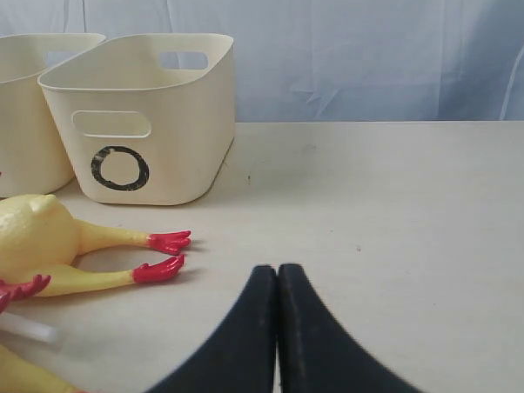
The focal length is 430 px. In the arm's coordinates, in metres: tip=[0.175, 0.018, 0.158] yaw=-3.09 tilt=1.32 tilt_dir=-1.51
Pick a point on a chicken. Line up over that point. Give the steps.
Chicken: pixel (35, 229)
Spot straight below the gripper: below the picture
Gap right in the picture ≈ -0.201 m
Gap up in the picture ≈ 0.193 m
Picture right, in the arm's axes = (cos(yaw), sin(yaw)) = (cos(-3.09), sin(-3.09)) = (-0.999, -0.052)
Picture up, in the arm's axes = (-sin(yaw), cos(yaw)) = (0.052, -0.999)
Move = gap right * picture right + gap up * picture up = -0.201 * (-0.999, -0.052) + 0.193 * (0.052, -0.999) = (0.211, -0.182) m
Goal = tip + move = (0.175, 0.018) + (0.211, -0.182) = (0.386, -0.164) m
Distance to move = sqrt(0.211^2 + (-0.182)^2) = 0.279 m
Lined up already (within 0.02 m)? 0.279 >= 0.02, so no
